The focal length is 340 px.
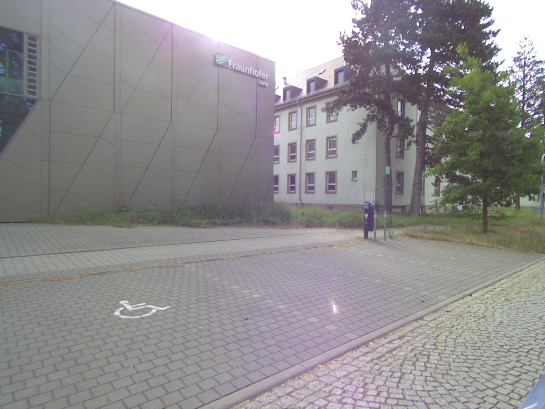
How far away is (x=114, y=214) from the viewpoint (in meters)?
15.2

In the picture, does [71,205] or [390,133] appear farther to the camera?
[390,133]

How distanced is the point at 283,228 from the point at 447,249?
6.70 m

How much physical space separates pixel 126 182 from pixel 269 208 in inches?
278

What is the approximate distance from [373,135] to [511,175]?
18.1 meters

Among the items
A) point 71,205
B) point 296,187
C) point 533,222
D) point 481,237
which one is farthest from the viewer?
point 296,187

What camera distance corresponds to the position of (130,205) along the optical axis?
654 inches

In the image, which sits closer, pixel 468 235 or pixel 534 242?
pixel 534 242

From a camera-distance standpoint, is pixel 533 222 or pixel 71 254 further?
pixel 533 222

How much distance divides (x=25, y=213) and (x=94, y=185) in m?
2.75

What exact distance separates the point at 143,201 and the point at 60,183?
11.4 feet

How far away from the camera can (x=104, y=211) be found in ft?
49.6

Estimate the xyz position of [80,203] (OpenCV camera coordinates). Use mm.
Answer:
(-8425, -47, 15336)

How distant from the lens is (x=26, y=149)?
46.2 ft

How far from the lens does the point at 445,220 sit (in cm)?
2009

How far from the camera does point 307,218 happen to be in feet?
53.7

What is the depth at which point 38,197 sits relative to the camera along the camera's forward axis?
14.4 metres

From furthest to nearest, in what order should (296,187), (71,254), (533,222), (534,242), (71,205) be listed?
(296,187), (533,222), (71,205), (534,242), (71,254)

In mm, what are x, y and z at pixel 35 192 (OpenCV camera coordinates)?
(-9654, -481, 14294)

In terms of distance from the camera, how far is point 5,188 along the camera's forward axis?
1371cm

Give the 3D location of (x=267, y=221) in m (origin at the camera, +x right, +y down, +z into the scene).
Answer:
(-0.23, 0.77, 16.22)

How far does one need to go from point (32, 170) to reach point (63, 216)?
6.90 ft

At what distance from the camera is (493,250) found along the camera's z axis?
10.6 m
